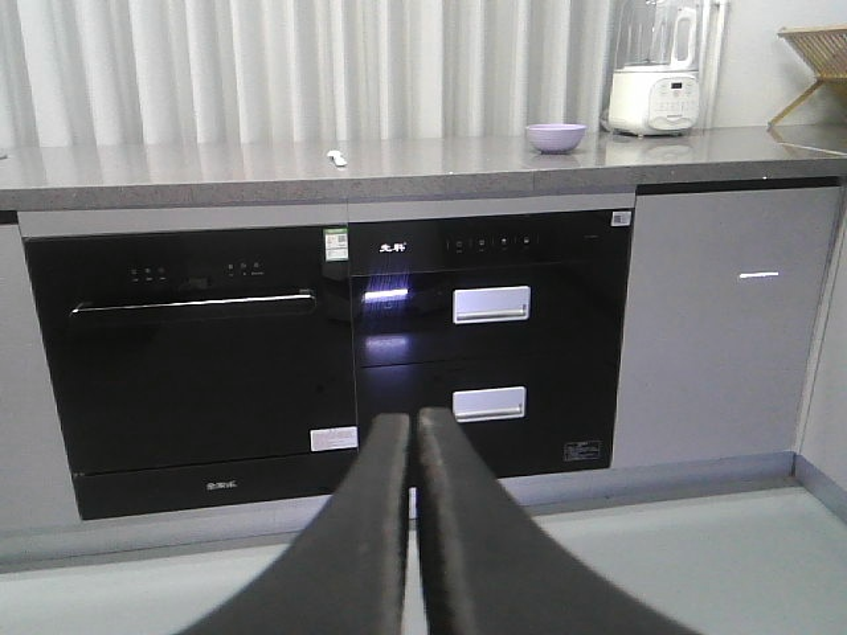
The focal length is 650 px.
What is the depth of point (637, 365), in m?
1.451
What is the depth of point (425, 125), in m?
1.841
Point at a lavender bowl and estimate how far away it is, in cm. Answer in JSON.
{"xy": [551, 138], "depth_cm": 142.5}
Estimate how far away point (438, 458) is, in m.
0.097
